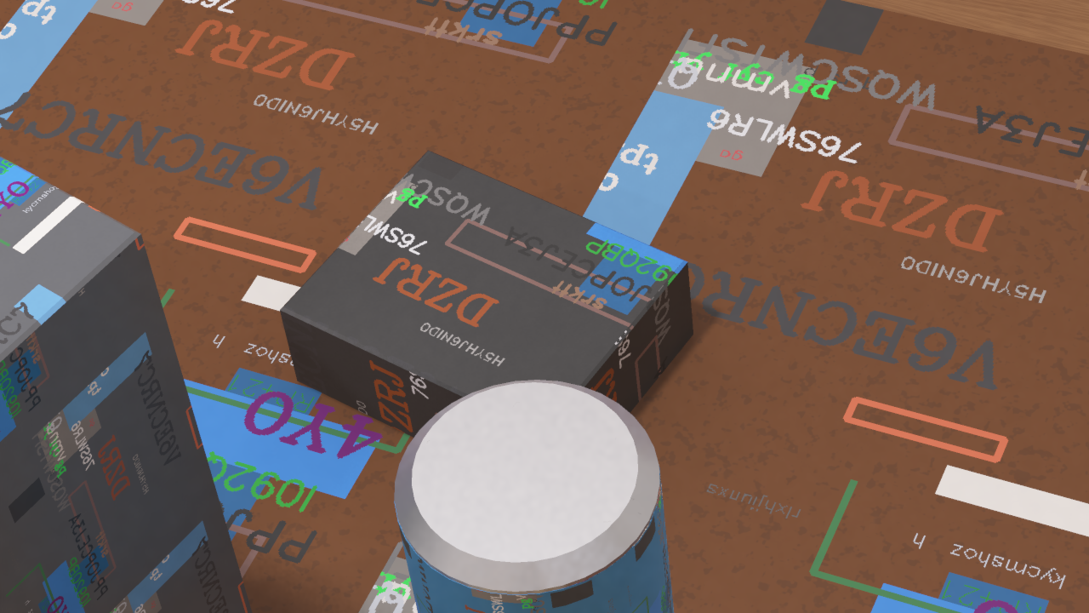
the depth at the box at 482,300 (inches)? 28.5 inches.
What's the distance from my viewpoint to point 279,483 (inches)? 28.7 inches.
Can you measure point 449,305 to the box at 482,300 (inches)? 0.3 inches.
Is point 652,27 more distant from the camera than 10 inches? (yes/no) Yes.
